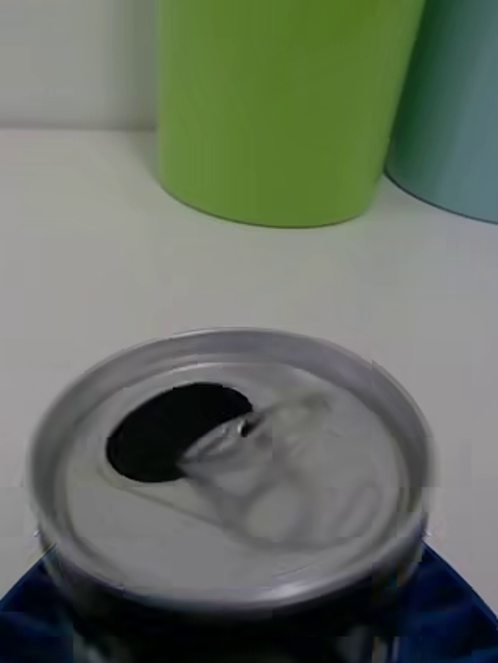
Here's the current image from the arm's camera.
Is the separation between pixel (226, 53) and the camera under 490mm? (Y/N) Y
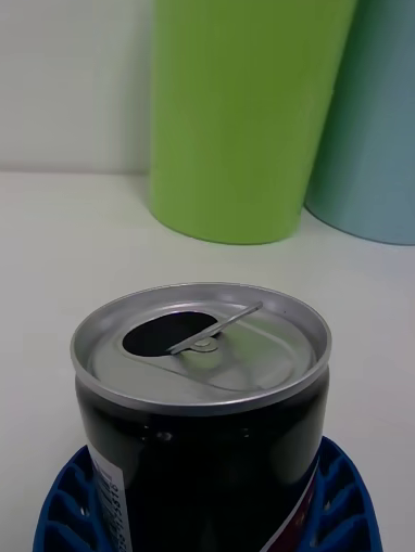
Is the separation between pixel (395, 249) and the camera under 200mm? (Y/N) N
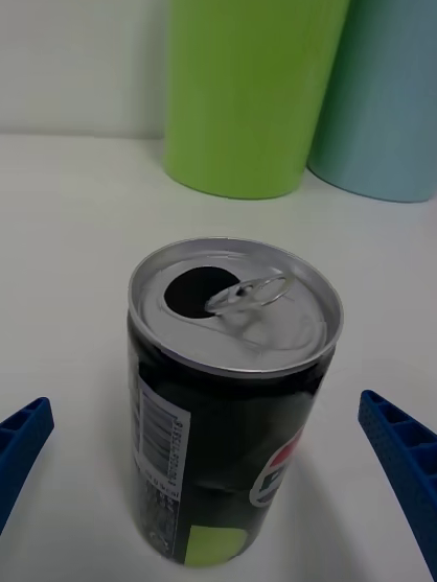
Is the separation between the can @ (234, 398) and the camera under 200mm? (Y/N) Y
